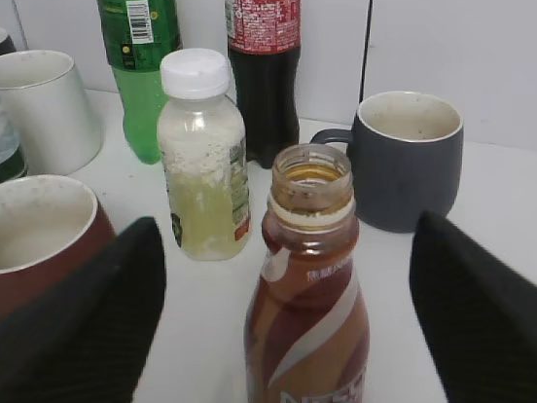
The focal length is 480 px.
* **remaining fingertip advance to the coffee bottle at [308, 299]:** 37 millimetres
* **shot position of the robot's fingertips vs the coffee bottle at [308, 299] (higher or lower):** higher
